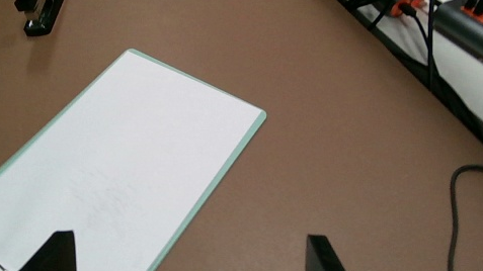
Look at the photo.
Input: Estimate how far from the lens the clipboard located at x=122, y=169 is.
Output: approximately 0.421 m
Input: Side offset from my fingertips to the clipboard located at x=122, y=169?
Output: left by 0.092 m
